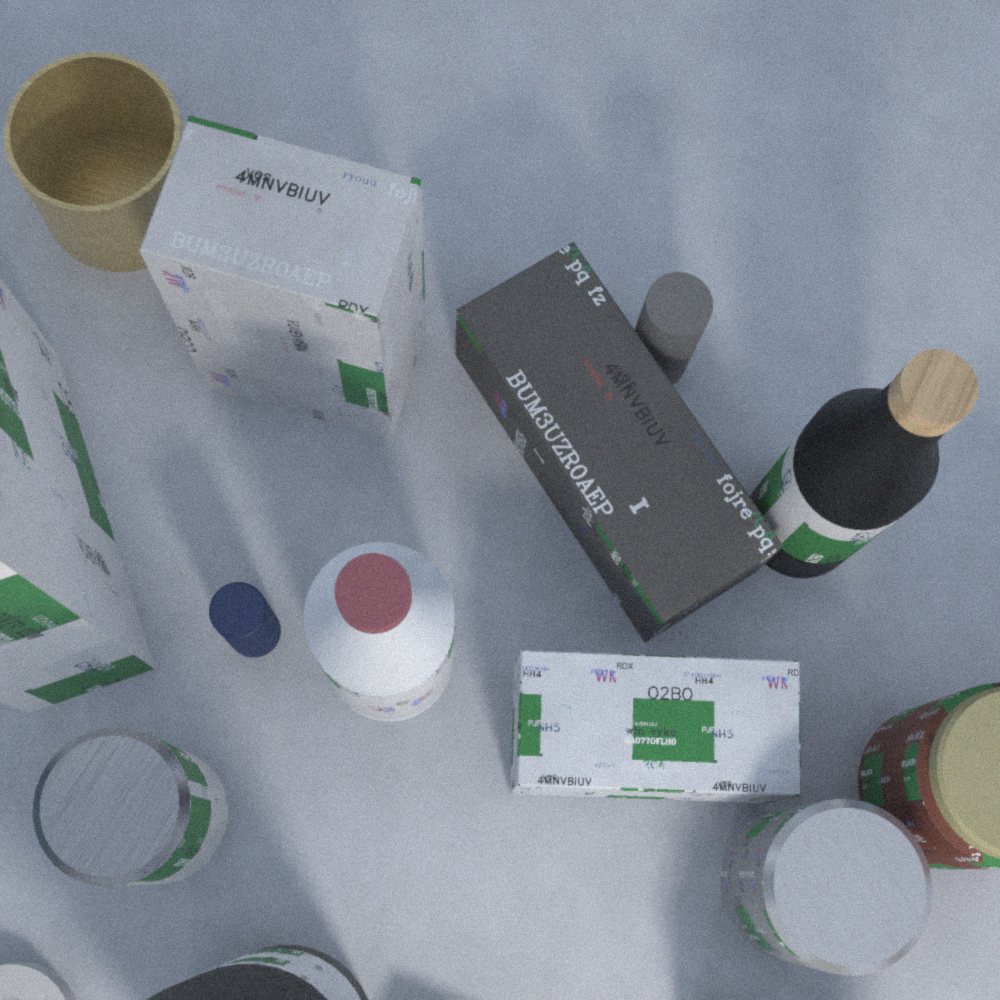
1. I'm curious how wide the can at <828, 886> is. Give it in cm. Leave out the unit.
7.3
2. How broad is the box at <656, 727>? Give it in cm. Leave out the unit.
6.7
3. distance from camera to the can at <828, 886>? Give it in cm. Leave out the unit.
64.3
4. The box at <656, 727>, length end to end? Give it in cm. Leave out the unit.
13.3
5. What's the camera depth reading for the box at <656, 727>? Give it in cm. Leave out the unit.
68.8
